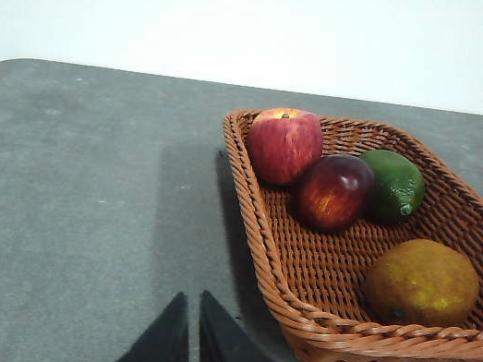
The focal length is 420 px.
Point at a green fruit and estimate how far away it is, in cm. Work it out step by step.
Location: (395, 185)
Edge pixels: (374, 188), (423, 179)
Span in the image = √((423 − 374)² + (188 − 179)²) = 50 px
True span ≈ 4.2 cm
Distance from the camera = focal length × true span / span in the image = 420 × 4.2 / 50 = 35.3 cm
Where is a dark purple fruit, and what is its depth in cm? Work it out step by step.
Location: (333, 190)
Edge pixels: (305, 224), (362, 159)
Span in the image = √((362 − 305)² + (224 − 159)²) = 86 px
True span ≈ 7.0 cm
Distance from the camera = focal length × true span / span in the image = 420 × 7.0 / 86 = 34.2 cm
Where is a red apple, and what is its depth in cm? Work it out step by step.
Location: (284, 145)
Edge pixels: (284, 108), (284, 185)
Span in the image = 185 − 108 = 77 px
True span ≈ 7.3 cm
Distance from the camera = focal length × true span / span in the image = 420 × 7.3 / 77 = 39.8 cm
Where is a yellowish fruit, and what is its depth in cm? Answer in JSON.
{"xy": [419, 283], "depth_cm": 25.0}
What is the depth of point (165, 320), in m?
0.102
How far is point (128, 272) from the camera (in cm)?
30.2
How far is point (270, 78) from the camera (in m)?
0.727
